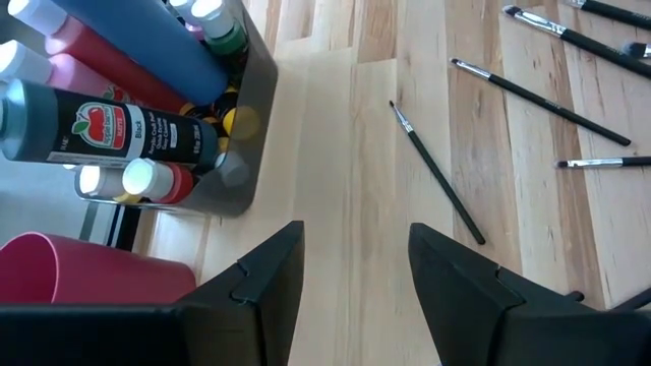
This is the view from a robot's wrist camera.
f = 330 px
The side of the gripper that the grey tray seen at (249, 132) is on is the left.
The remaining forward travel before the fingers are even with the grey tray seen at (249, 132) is 20.5 centimetres.
